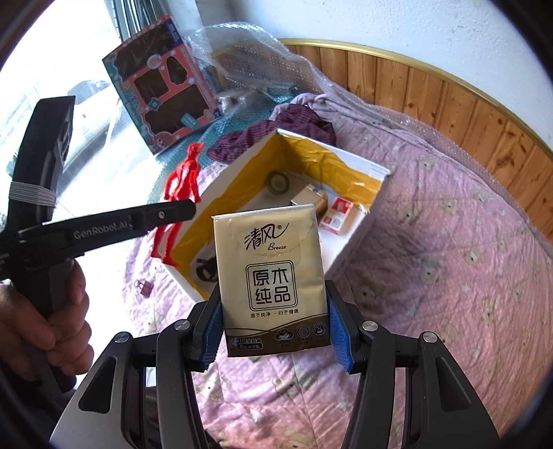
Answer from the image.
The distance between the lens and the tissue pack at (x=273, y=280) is 0.100 m.
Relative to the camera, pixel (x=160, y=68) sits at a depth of 0.488 m.
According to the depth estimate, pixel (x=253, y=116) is 0.633 m from the camera.
